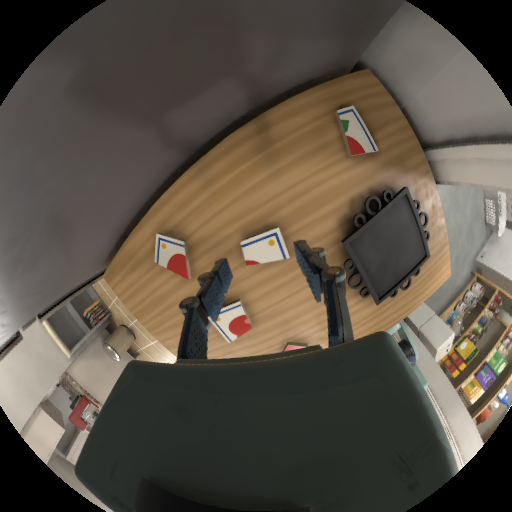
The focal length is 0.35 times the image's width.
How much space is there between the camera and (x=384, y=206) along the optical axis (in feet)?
0.63

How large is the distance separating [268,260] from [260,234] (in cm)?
3.7

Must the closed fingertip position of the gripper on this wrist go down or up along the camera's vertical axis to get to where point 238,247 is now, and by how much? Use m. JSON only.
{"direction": "up", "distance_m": 0.023}

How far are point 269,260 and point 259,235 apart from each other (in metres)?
0.04

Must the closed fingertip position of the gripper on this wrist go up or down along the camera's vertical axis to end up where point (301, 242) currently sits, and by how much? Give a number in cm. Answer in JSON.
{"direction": "up", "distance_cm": 2.4}

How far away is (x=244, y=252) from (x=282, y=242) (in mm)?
51

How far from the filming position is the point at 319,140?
187 millimetres

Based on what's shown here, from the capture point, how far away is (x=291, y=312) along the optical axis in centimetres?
27.2

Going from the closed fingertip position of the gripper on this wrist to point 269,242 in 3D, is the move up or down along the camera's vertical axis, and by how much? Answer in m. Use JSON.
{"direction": "up", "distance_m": 0.029}

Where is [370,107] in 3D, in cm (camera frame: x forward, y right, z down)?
(15.8, 16.8, -21.8)

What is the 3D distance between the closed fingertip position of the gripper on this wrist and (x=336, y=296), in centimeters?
9.3

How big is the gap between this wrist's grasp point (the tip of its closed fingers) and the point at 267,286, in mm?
96

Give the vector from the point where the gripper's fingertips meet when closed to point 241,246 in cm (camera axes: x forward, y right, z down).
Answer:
(7.2, -2.5, -2.4)

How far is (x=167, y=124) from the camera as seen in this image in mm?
120

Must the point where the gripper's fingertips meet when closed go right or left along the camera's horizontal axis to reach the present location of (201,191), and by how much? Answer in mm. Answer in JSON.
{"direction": "left", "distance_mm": 78}

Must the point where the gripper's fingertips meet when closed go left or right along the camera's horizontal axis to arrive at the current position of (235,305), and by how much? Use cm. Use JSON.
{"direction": "left", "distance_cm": 3.7}

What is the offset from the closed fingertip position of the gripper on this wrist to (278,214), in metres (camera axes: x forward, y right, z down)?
(0.054, 0.023, -0.065)

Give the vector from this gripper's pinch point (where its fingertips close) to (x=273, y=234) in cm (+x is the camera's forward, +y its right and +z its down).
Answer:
(5.4, 1.6, -3.9)

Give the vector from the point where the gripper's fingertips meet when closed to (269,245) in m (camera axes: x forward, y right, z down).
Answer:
(0.059, 0.012, -0.025)

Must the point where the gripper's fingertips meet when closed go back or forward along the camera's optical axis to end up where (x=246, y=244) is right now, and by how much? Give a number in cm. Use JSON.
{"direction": "forward", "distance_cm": 6.1}
